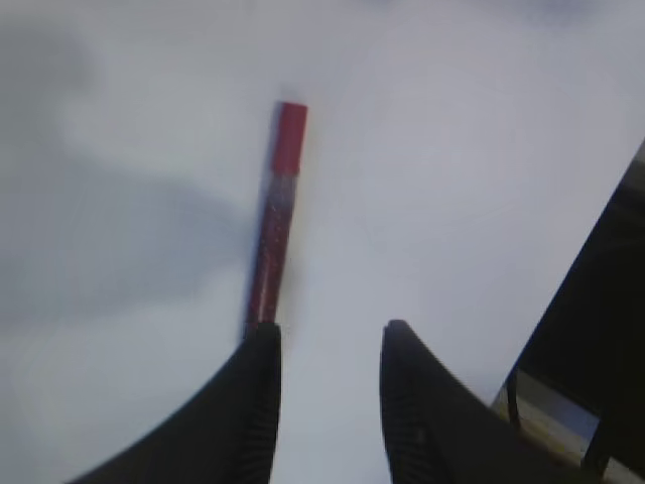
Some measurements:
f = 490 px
From the camera's perspective on the wrist, up or down to point at the red pen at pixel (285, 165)?
=> up
Does the red pen appear on the left or right relative to the tool tip?
=> left
Checking: how far is the red pen from my camera right now (mm)?
=> 215 millimeters
